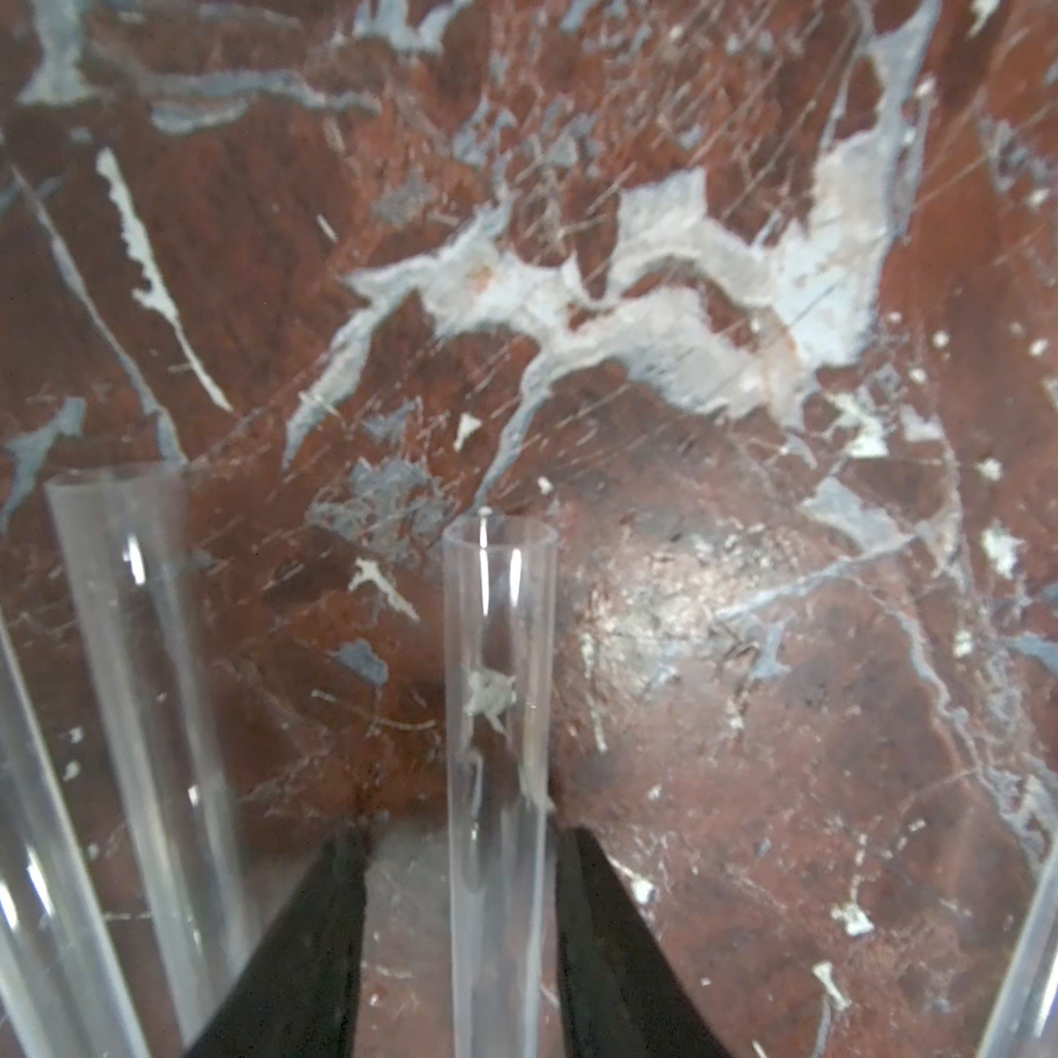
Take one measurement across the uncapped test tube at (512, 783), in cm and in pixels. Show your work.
Actual size ≈ 1.7 cm
Edge pixels: (447, 783), (549, 783)
Apparent size = 549 - 447 = 102 px
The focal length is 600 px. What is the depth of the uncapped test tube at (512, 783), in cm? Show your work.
Depth = focal length * actual size / apparent size = 600 * 1.7 / 102 = 10.0 cm
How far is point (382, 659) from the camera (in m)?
0.09
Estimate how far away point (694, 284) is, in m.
0.08
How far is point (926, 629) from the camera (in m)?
0.10
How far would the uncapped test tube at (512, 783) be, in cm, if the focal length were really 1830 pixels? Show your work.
Depth = focal length * actual size / apparent size = 1830 * 1.7 / 102 = 30.5 cm
